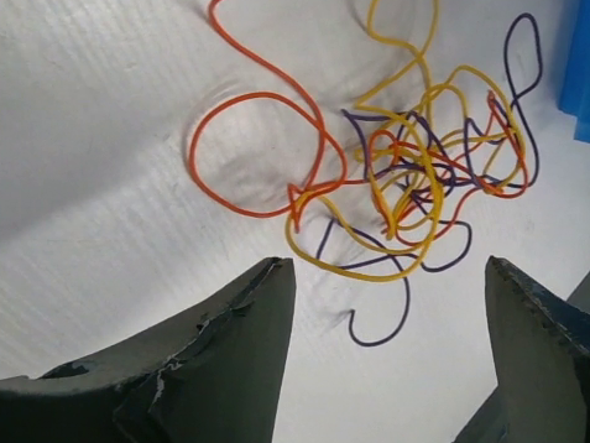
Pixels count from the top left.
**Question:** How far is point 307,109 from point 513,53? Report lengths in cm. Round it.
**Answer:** About 13 centimeters apart.

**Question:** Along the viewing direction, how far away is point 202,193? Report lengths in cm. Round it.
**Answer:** Around 19 centimeters.

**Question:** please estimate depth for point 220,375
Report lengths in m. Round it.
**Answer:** Approximately 0.09 meters.

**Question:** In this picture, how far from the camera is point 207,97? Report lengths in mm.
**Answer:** Close to 184 millimeters.

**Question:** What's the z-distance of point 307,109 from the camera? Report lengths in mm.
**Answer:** Estimated at 207 millimeters.

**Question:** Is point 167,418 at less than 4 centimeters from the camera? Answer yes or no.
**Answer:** no

